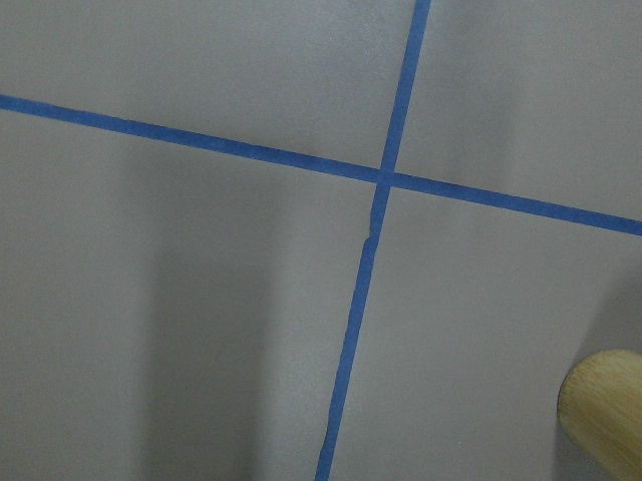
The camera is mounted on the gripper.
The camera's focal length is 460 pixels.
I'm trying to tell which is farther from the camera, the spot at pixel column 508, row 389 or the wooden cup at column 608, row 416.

the spot at pixel column 508, row 389

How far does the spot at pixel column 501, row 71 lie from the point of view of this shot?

31.9 centimeters

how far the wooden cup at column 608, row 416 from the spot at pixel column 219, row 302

26.1 centimeters

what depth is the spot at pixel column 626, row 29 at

31.5 centimeters

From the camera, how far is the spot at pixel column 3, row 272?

33.8 centimeters

